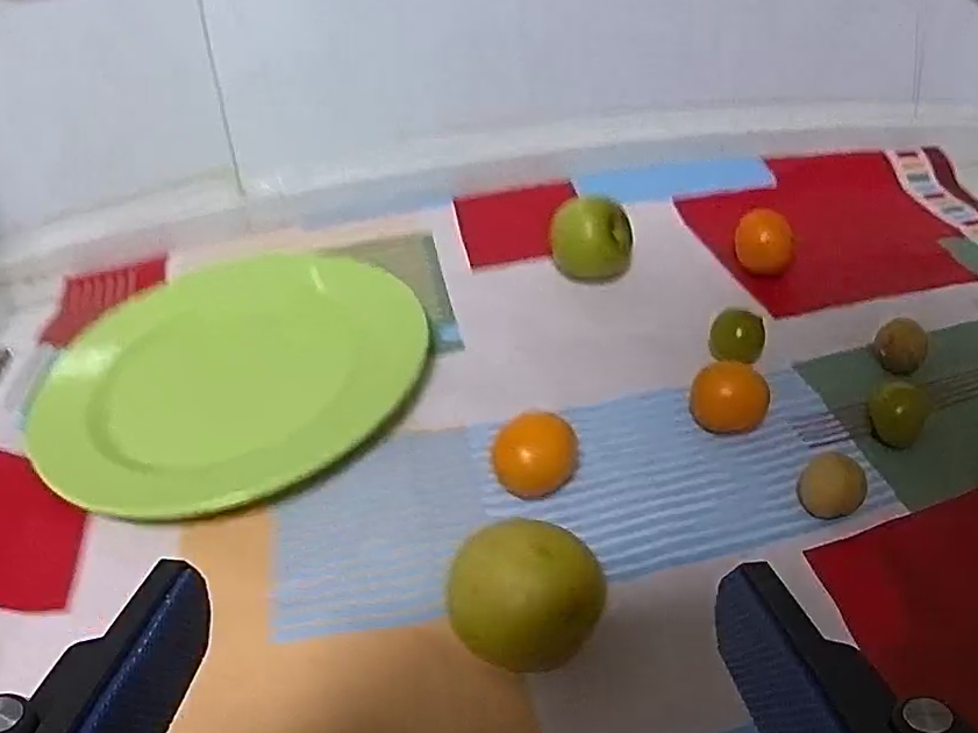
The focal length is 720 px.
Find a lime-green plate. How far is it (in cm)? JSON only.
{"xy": [214, 390], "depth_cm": 36.1}
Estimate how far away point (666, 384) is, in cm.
33.4
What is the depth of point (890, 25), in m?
0.48
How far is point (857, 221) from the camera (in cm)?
44.8
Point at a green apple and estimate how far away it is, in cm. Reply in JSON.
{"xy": [589, 237], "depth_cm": 39.6}
